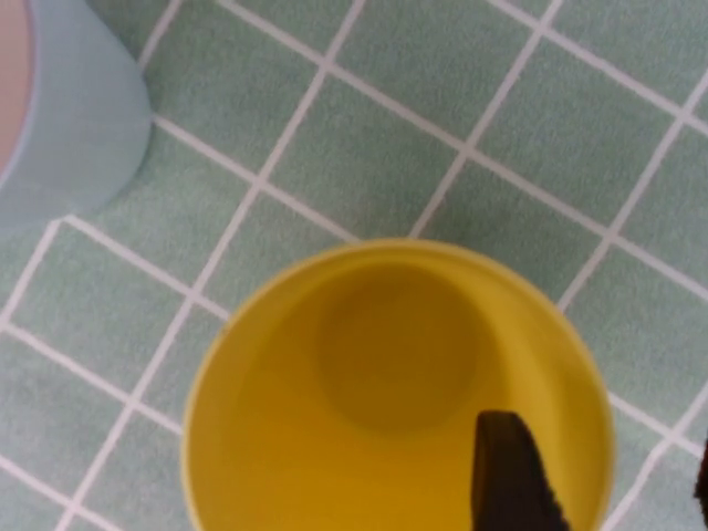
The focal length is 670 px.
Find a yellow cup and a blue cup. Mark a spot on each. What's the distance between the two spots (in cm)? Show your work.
Yellow cup: at (376, 365), depth ~ 21.1 cm
Blue cup: at (79, 123), depth ~ 14.8 cm
Gap in the image plane ~ 9.3 cm
Depth gap = 21.1 - 14.8 = 6.3 cm
Straight-line distance = sqrt(gap in the image plane**2 + depth gap**2) = sqrt(9.3**2 + 6.3**2) = 11.2 cm
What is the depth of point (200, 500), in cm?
12.7
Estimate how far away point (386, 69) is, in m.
0.21
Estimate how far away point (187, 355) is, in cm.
21.6
